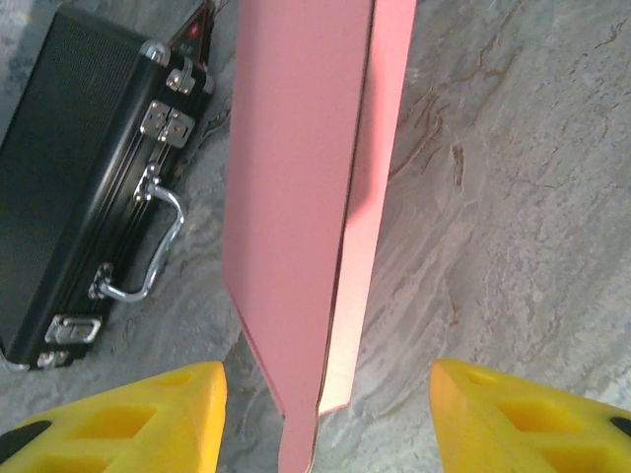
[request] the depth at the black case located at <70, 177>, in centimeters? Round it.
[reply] Estimated at 31 cm.
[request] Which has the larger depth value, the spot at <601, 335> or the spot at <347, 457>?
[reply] The more distant is the spot at <347, 457>.
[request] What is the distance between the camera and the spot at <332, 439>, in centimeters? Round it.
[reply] Roughly 23 cm.
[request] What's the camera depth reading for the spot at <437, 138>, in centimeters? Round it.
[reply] The camera is 22 cm from the spot at <437, 138>.
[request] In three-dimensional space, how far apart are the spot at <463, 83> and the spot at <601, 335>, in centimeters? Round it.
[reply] It's about 15 cm.
